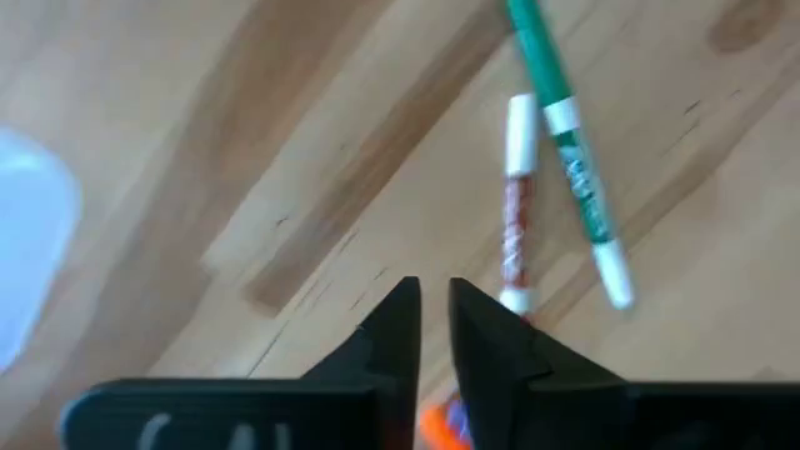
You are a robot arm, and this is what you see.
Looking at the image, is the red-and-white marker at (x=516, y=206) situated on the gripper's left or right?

right

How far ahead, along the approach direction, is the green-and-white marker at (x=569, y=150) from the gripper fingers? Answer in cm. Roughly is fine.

6 cm

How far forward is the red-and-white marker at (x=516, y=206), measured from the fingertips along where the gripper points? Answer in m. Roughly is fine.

0.06 m

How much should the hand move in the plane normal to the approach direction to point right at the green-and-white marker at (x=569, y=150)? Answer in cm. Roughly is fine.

5 cm to the right, 3 cm up

